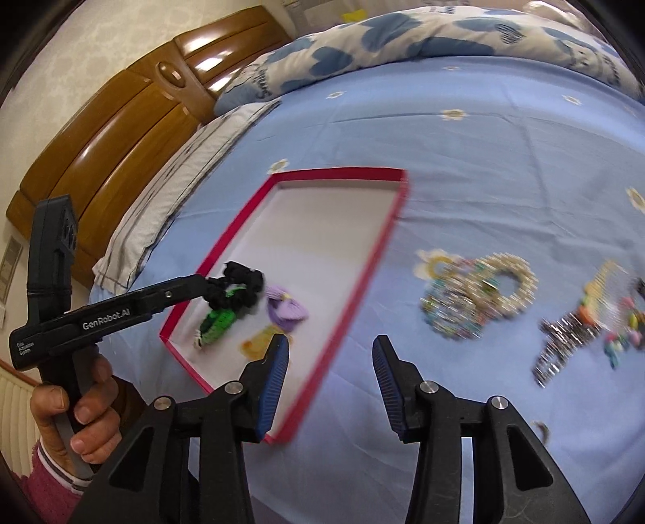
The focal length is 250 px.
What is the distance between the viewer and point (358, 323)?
201mm

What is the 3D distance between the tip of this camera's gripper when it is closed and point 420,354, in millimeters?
80

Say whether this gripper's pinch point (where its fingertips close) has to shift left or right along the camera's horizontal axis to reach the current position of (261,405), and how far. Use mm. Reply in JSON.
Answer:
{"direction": "left", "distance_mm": 23}

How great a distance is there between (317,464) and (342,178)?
31.0 cm

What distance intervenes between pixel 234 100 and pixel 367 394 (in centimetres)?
102.5

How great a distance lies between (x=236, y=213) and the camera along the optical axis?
383 mm

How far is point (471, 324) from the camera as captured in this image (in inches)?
6.34

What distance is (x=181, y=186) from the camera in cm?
52.7

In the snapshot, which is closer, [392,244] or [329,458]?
[329,458]

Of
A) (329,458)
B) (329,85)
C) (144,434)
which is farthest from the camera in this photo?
(329,85)

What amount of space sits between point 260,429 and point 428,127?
406 millimetres

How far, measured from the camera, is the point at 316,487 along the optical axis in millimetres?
135

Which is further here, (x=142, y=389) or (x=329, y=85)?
(x=329, y=85)

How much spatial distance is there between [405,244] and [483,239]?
0.077 metres

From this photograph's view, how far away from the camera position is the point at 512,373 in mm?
131

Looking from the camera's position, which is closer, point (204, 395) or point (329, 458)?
point (329, 458)

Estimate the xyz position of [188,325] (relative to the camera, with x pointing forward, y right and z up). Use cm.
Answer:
(28.0, -17.9, -6.3)

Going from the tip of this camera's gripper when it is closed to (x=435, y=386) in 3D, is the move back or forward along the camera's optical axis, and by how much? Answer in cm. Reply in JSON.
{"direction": "back", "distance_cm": 5.4}

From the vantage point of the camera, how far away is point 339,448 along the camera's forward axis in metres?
0.149

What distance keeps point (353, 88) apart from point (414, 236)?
0.531 metres

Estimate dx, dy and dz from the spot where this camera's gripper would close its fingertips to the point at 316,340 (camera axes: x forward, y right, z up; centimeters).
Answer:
(7.8, -1.1, -1.7)

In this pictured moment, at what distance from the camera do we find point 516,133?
0.234 metres

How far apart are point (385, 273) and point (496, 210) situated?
0.134 metres

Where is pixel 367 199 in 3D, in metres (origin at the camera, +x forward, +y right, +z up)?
(0.279, 0.046, 0.090)

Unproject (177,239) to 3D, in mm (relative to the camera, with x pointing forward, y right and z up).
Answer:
(439, -307, 77)

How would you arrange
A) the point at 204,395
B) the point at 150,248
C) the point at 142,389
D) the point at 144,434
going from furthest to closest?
the point at 150,248
the point at 142,389
the point at 204,395
the point at 144,434

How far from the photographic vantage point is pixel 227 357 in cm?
23.1
